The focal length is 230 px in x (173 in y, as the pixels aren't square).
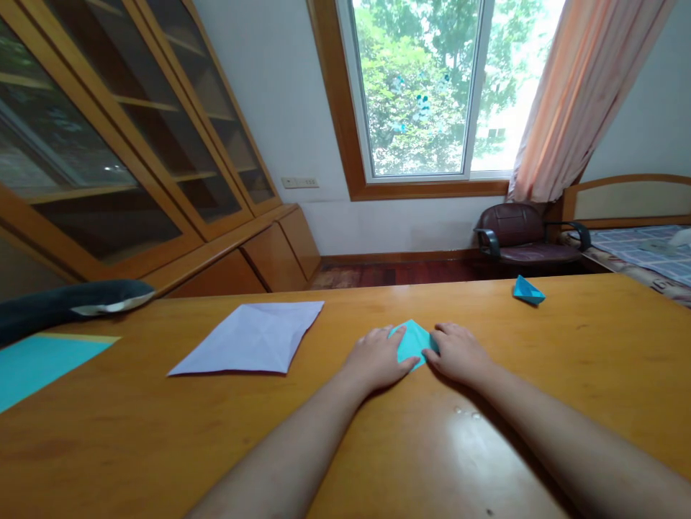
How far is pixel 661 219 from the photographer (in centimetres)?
109.0

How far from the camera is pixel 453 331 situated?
0.374 metres

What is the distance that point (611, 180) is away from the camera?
1.106m

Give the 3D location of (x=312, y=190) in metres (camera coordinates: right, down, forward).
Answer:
(-0.214, -0.657, 1.740)

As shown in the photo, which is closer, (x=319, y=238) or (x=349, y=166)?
(x=349, y=166)

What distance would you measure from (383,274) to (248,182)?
126.2 cm

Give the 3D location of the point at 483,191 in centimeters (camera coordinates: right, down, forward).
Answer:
(102.2, -69.3, 149.2)

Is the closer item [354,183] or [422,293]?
[422,293]

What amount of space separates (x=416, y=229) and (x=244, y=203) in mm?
1177

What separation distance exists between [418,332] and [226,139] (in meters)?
1.767

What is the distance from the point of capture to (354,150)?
148.9cm

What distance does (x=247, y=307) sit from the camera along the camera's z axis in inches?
25.15

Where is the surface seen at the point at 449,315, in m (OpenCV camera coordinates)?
(0.231, 0.168, 0.467)

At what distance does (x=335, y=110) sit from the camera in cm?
136.2

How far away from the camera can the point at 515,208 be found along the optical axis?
54.80 inches

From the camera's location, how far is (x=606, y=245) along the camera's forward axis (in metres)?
1.048

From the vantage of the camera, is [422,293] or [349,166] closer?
[422,293]

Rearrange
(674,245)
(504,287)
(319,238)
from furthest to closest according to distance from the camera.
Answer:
(319,238)
(674,245)
(504,287)

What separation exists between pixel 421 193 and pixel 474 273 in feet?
2.987

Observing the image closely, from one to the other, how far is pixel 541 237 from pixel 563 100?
1.065m

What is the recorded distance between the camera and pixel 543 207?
133.7 cm

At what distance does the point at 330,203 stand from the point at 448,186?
2.946 feet

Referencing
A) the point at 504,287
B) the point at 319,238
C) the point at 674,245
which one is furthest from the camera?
the point at 319,238
